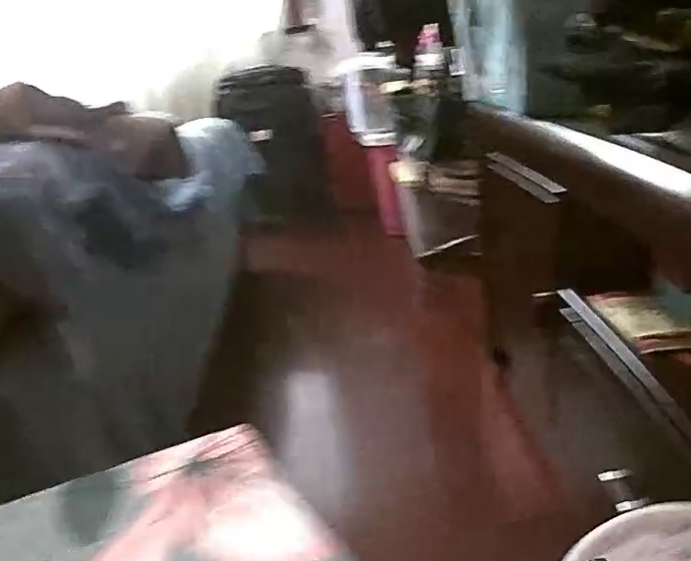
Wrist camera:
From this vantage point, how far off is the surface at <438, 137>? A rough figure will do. ~167 cm.
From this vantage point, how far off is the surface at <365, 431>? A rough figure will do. ~130 cm.
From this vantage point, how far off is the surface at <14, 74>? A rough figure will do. ~271 cm.
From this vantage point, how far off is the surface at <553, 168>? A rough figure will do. ~90 cm.
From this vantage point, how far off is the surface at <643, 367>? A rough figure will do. ~70 cm.
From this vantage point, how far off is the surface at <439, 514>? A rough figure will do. ~104 cm.
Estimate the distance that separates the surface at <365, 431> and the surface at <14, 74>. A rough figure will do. ~266 cm.
